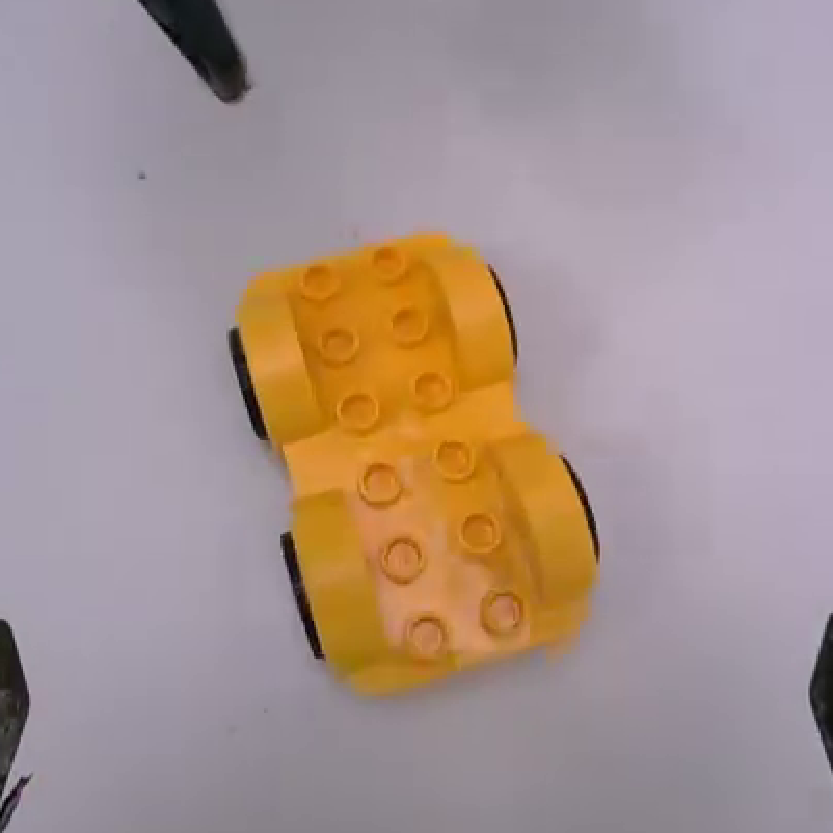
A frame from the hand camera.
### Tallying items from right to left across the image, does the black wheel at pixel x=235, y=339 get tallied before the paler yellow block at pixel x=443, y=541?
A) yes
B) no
B

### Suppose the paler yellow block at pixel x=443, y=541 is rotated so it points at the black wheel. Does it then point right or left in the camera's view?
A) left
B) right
A

